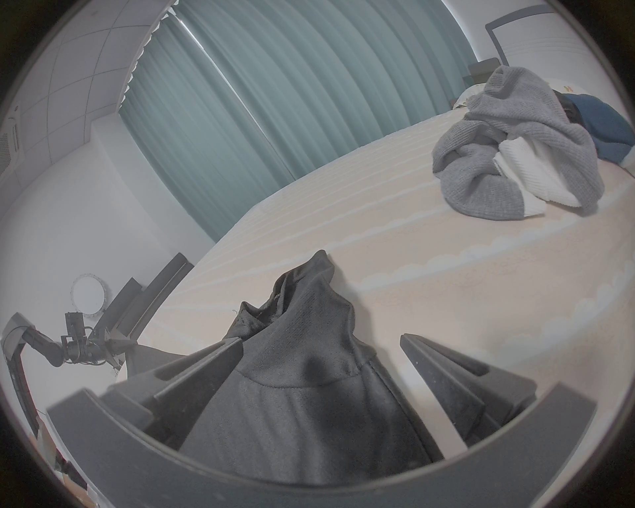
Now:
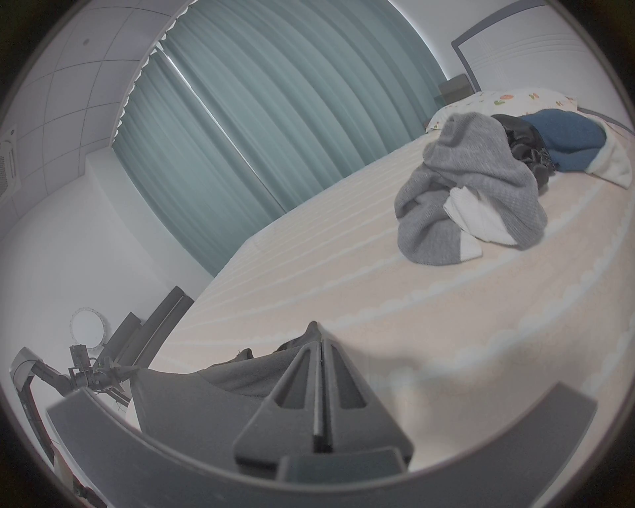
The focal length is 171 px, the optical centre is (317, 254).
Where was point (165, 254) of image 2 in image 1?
[169, 220]
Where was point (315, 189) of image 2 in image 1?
[329, 156]
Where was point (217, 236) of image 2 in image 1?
[223, 203]
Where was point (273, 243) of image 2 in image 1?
[280, 206]
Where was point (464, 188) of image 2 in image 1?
[519, 138]
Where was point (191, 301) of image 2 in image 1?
[192, 266]
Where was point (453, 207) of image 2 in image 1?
[505, 161]
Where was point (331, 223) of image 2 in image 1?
[350, 181]
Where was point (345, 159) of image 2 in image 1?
[365, 129]
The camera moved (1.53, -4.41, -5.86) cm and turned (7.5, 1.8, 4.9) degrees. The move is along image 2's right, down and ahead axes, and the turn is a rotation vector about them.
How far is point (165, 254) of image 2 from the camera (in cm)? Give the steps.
Match in image 1: (169, 220)
Lens distortion: too large to triangulate
Depth ≈ 182.0 cm
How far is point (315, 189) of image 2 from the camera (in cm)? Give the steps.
Match in image 1: (329, 156)
Lens distortion: too large to triangulate
Depth ≈ 136.0 cm
